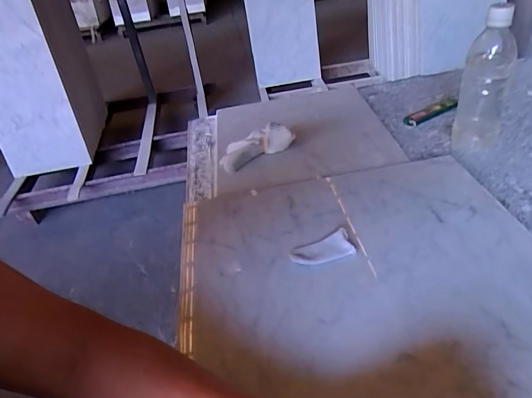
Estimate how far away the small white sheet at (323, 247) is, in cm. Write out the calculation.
Edges: (291, 260), (347, 235)
True size ≈ 7.0 cm
Size in the image = √((347 - 291)² + (260 - 235)²) = 61 px
Focal length ≈ 400 px
Depth = focal length × true size / size in the image = 400 × 7.0 / 61 = 45.9 cm
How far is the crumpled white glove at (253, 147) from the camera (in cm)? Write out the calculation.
Edges: (219, 164), (290, 129)
True size ≈ 13.2 cm
Size in the image = √((290 - 219)² + (164 - 129)²) = 79 px
Depth = focal length × true size / size in the image = 400 × 13.2 / 79 = 66.8 cm
